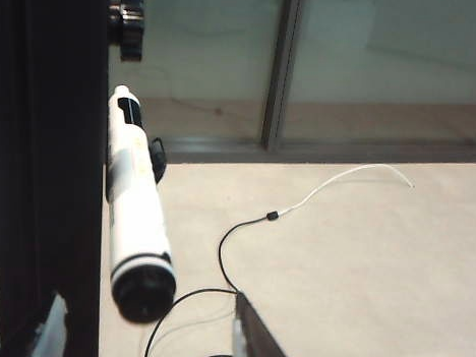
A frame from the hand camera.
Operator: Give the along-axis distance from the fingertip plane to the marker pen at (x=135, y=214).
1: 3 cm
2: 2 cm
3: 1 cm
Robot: 1
